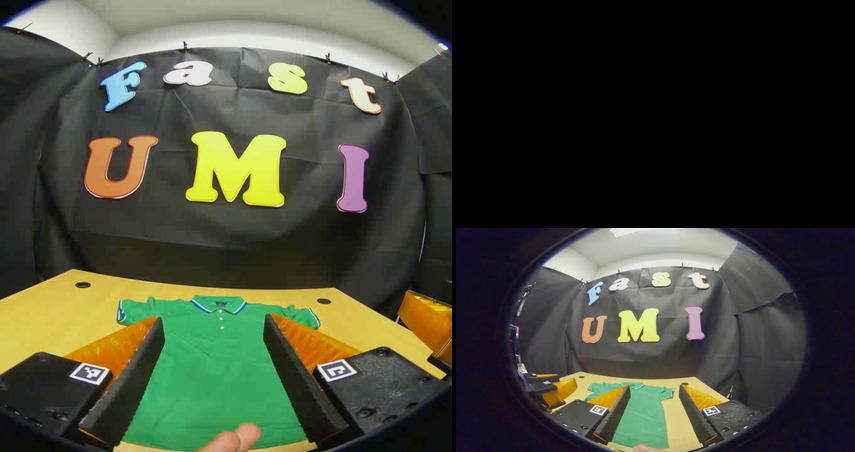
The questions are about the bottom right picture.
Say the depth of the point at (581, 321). 835 mm.
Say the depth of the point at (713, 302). 741 mm.
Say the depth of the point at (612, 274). 945 mm.
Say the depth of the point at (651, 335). 775 mm.
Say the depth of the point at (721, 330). 726 mm.
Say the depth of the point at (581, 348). 785 mm.
